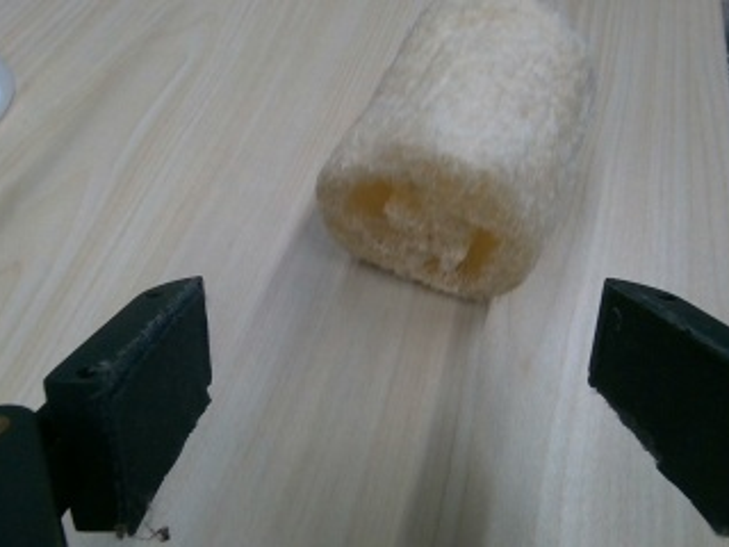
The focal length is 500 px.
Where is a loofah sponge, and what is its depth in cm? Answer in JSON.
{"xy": [447, 183], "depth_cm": 11.1}
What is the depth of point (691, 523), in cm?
13.0
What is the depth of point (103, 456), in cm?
6.4
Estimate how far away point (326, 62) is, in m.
0.22
